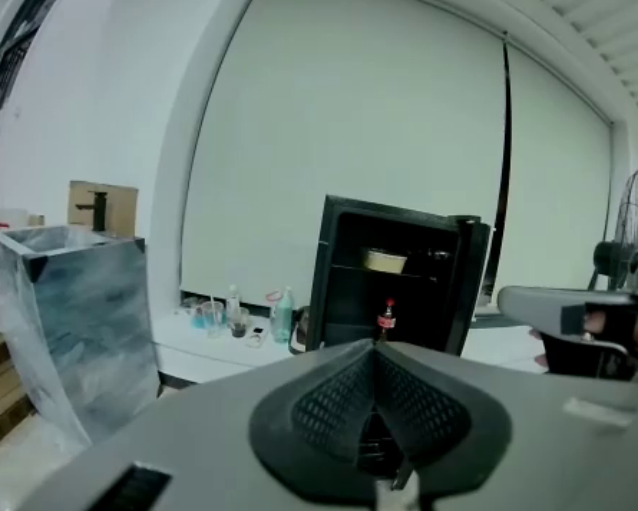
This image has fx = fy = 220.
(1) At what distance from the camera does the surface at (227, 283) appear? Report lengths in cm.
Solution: Estimated at 111.0 centimetres.
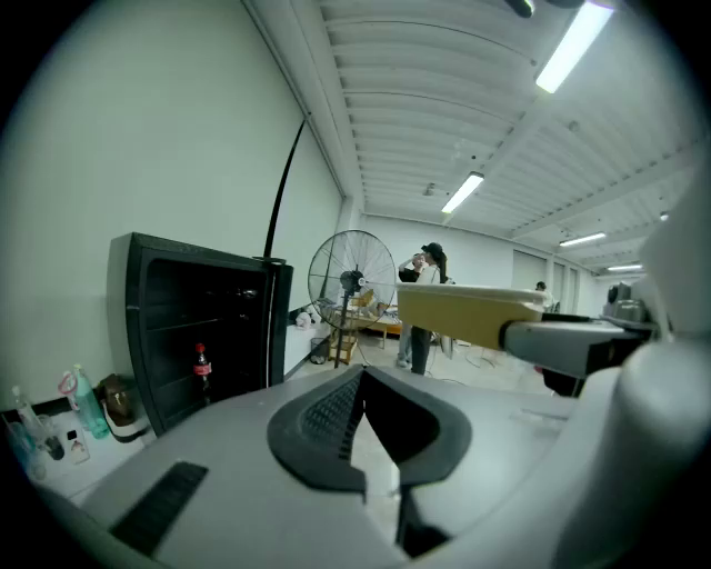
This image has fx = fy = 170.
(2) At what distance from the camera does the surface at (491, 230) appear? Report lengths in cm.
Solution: Estimated at 338.2 centimetres.
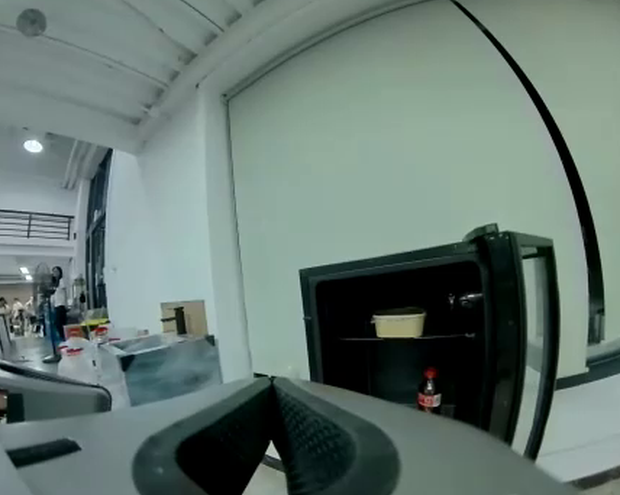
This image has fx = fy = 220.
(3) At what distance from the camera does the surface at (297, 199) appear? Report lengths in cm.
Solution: Estimated at 120.2 centimetres.
